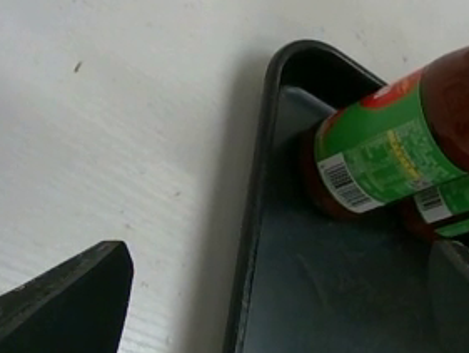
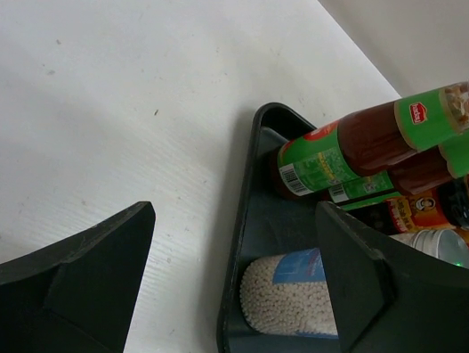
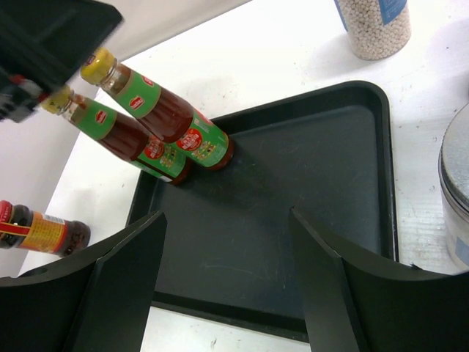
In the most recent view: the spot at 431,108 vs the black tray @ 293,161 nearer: The spot at 431,108.
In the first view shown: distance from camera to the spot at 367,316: 32.6 cm.
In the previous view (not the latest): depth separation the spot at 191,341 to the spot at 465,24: 27.9 cm.
